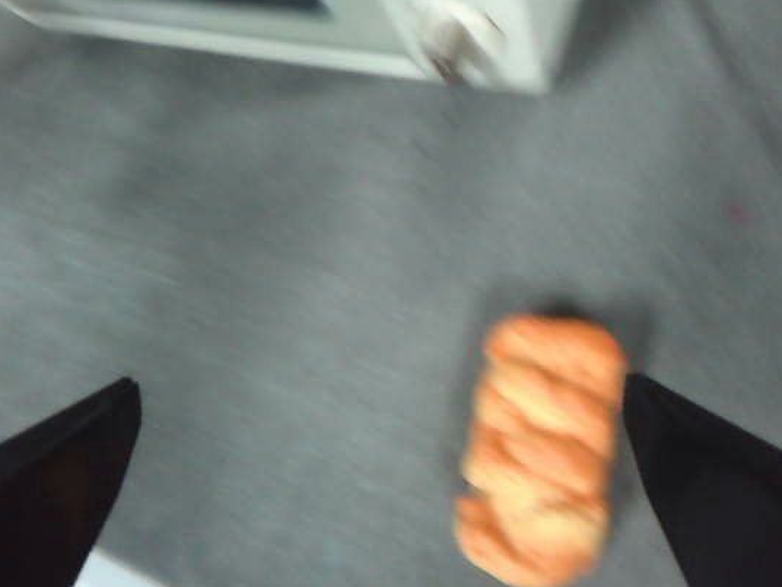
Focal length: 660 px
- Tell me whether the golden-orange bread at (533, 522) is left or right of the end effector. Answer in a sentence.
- Horizontally, the golden-orange bread at (533, 522) is offset from the gripper to the right.
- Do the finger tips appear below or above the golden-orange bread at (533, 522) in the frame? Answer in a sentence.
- The finger tips appear above the golden-orange bread at (533, 522) in the frame.
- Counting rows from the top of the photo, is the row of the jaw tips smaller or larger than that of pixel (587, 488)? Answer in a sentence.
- The row number is smaller for the jaw tips.
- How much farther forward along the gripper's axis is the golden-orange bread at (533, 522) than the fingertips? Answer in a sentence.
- The approach depth from the fingertips to the golden-orange bread at (533, 522) is about 3.7 inches.
